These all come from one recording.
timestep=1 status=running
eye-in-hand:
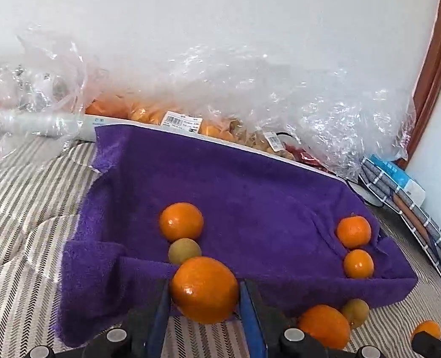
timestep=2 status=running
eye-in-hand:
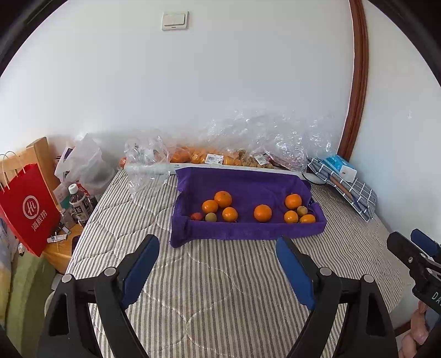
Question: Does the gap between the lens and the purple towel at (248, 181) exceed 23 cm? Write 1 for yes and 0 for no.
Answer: 1

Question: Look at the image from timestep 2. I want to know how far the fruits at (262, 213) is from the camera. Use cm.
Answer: Close to 35.4 cm.

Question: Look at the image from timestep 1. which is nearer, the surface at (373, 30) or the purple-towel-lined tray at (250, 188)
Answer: The purple-towel-lined tray at (250, 188), it seems.

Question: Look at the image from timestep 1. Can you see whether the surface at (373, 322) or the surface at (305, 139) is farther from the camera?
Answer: It's the surface at (305, 139).

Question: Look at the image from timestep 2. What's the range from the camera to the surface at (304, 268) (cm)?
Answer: Close to 7.3 cm.

